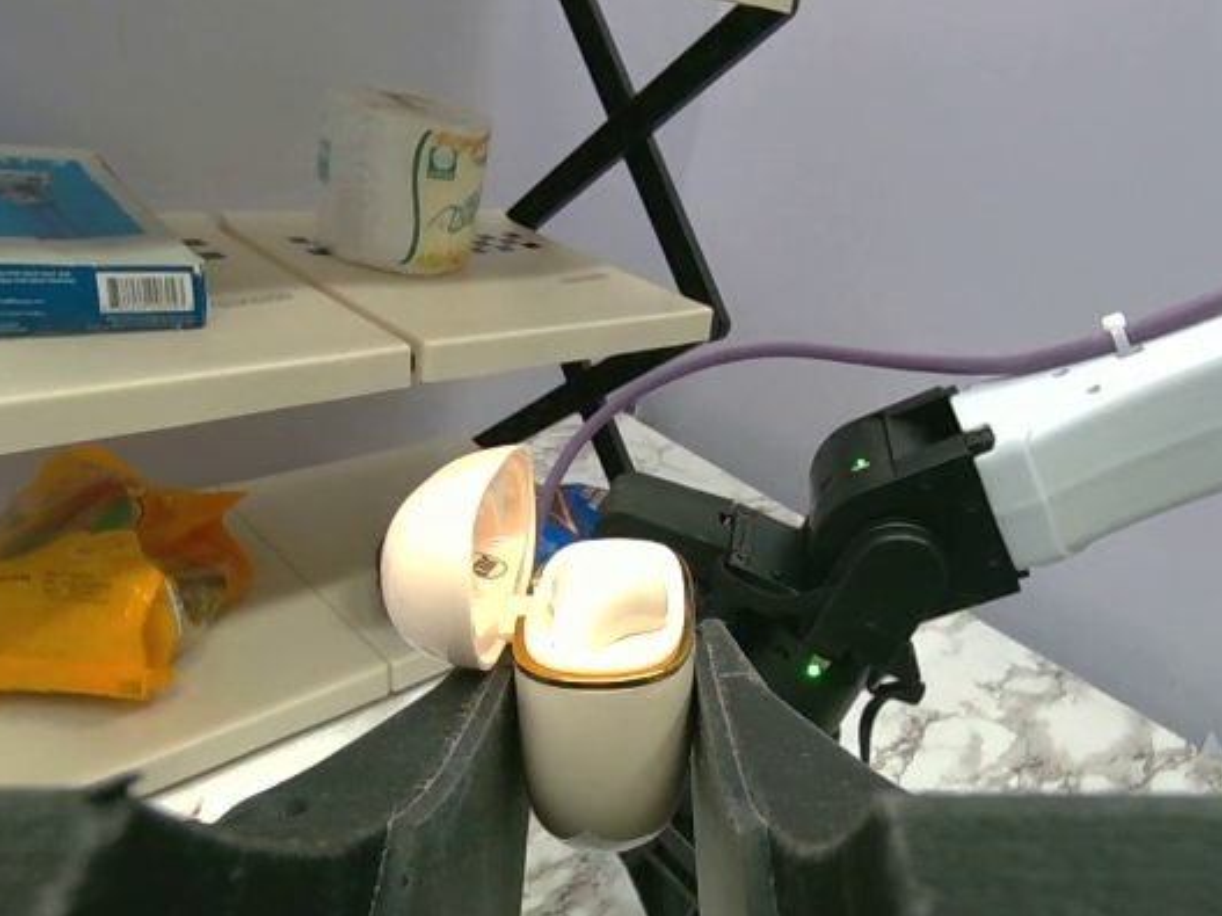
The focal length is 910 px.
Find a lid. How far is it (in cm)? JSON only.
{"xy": [457, 543], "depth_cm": 10.2}
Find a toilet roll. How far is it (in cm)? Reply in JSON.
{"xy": [402, 156], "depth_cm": 53.3}
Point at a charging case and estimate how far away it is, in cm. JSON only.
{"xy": [597, 631], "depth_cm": 10.7}
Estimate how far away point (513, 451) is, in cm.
13.0
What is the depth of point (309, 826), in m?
0.069
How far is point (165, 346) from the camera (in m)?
0.400
